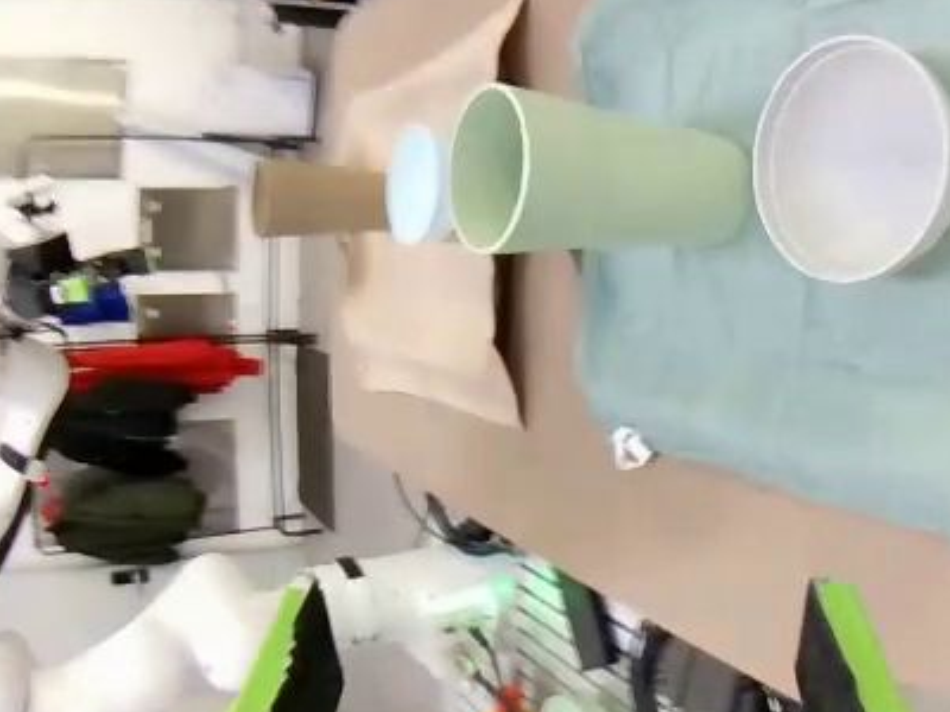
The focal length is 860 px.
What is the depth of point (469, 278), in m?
0.790
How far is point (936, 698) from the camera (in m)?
0.395
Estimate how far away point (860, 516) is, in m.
0.442
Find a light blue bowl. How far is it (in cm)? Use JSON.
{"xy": [419, 214], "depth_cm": 76.8}
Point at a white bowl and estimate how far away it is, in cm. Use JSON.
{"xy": [858, 141], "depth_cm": 40.1}
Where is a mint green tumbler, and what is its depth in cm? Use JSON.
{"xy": [552, 172], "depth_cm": 39.7}
